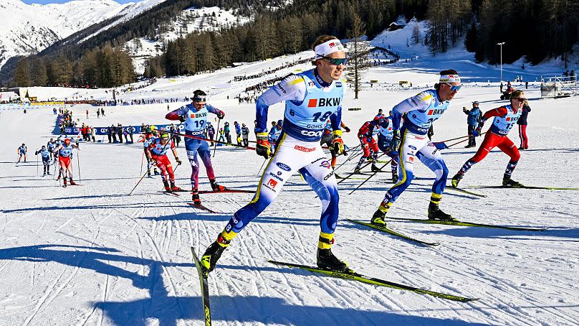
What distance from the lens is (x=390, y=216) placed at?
7.37m

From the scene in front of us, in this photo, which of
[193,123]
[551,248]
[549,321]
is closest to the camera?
[549,321]

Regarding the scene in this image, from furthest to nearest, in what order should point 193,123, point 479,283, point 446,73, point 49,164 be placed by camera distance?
point 49,164, point 193,123, point 446,73, point 479,283

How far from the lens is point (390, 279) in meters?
4.43

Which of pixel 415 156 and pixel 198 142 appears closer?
pixel 415 156

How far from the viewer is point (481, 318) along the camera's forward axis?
136 inches

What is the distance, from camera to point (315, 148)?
15.1 feet

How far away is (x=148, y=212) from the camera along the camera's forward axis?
8922 mm

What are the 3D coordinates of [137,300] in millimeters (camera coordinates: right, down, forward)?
(-1567, 1412, 4242)

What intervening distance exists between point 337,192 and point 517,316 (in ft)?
6.64

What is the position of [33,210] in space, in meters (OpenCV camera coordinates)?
(-6.18, 1.13, 9.94)

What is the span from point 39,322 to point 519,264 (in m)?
5.05

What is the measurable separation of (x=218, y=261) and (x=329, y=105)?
2.45 metres

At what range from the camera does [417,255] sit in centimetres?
519

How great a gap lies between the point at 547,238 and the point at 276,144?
3929 mm

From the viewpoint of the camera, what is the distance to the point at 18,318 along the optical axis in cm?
396

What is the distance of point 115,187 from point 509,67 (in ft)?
226

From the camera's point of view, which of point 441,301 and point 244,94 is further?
point 244,94

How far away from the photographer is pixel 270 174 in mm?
4438

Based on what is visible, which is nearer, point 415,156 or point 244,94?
point 415,156

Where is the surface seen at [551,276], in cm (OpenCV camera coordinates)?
(272, 117, 429)

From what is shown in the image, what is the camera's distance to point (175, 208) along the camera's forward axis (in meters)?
9.20

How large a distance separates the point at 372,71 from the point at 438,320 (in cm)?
7385
